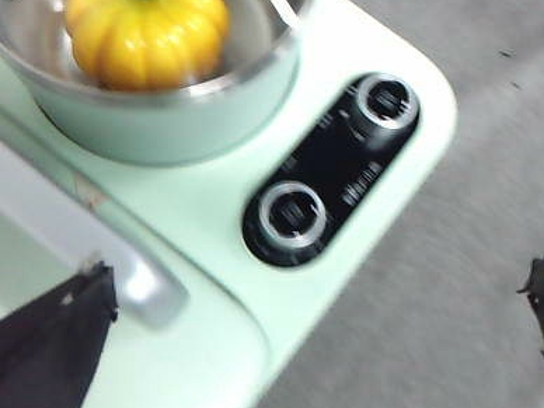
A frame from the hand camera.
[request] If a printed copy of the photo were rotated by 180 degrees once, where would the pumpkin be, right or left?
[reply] Right
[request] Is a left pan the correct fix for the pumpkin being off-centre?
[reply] Yes
